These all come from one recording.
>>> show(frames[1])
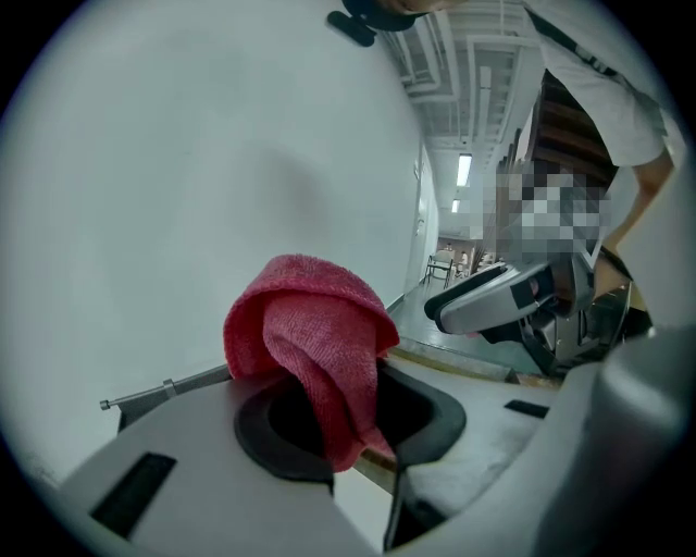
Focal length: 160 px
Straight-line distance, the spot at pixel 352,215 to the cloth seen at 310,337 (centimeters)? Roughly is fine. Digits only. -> 73
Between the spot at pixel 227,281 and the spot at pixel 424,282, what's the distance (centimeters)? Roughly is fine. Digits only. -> 365
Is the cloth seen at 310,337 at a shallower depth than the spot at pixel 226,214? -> Yes
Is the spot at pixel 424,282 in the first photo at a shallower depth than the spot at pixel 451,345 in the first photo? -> No
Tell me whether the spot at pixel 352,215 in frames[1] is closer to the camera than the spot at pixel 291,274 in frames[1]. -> No
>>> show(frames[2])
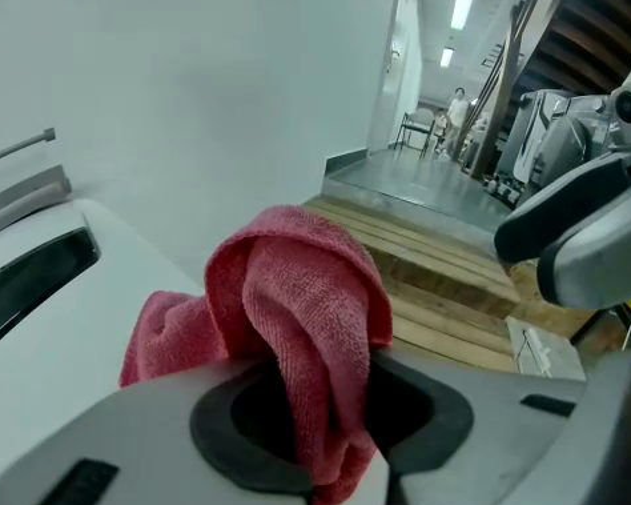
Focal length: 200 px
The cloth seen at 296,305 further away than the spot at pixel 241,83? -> No
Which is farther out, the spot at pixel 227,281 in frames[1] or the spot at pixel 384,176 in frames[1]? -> spot at pixel 384,176 in frames[1]
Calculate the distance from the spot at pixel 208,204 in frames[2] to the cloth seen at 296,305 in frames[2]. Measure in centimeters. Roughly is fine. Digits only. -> 54
